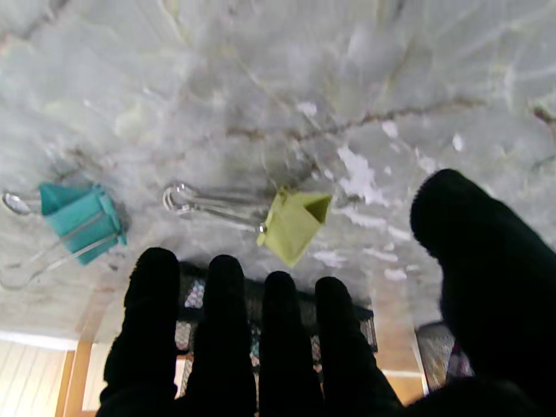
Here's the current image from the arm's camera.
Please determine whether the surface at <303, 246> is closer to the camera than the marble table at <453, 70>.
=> no
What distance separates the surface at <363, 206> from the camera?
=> about 0.172m
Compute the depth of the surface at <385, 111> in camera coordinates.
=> about 0.121m
